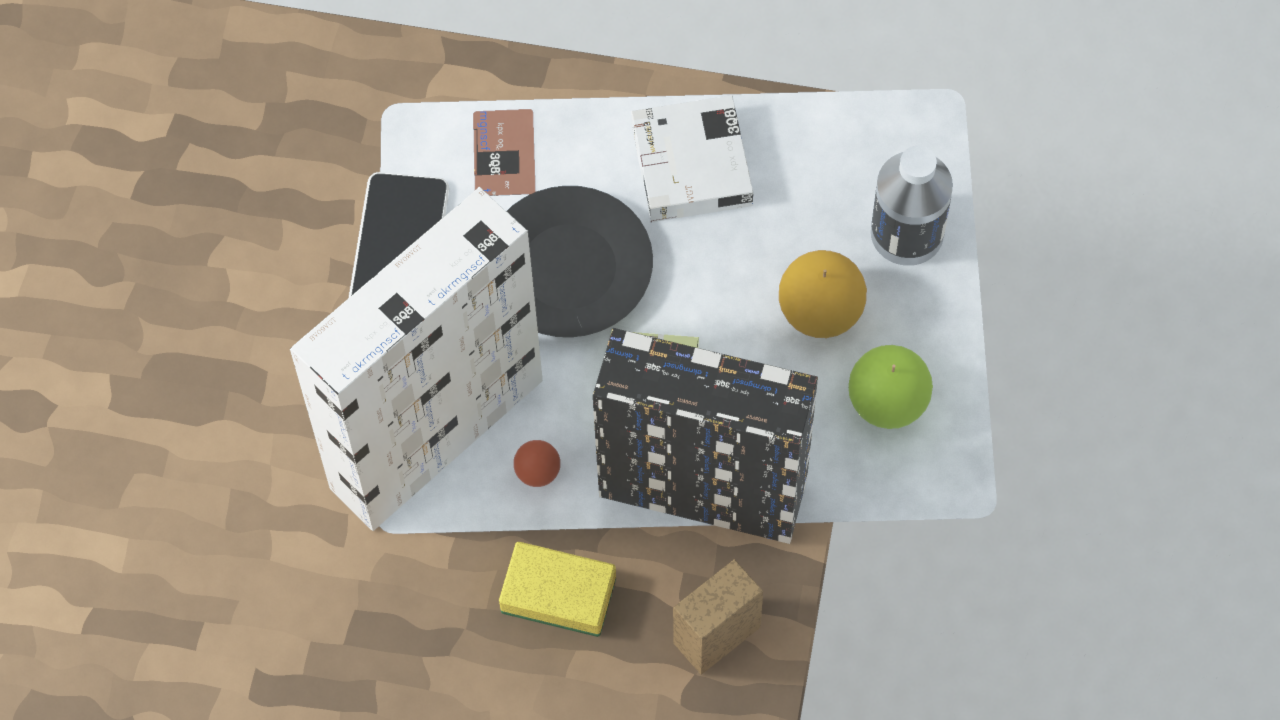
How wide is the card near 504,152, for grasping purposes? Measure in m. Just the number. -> 0.05
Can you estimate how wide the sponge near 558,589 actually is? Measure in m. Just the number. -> 0.06
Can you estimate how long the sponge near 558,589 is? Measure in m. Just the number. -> 0.09
